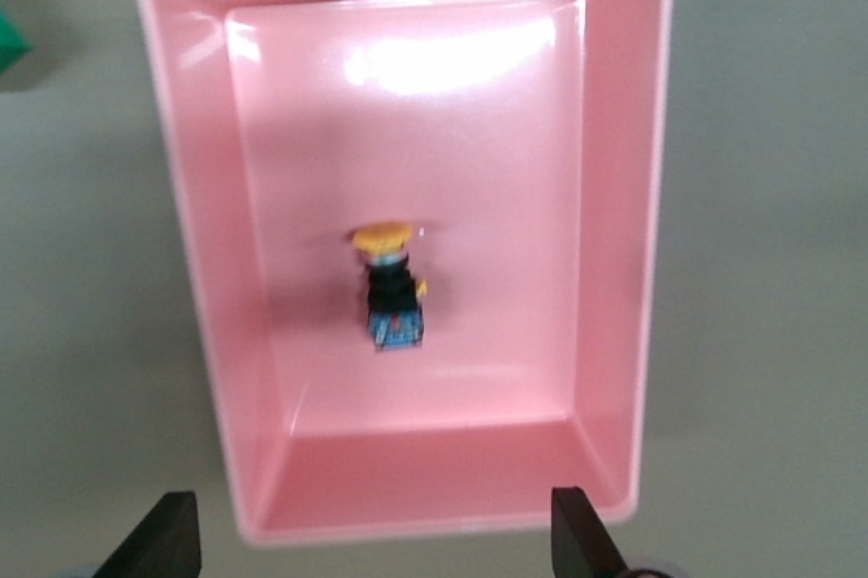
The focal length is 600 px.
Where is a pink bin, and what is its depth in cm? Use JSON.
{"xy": [461, 87], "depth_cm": 37.3}
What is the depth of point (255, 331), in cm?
40.8
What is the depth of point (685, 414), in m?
0.453
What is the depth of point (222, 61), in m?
0.364
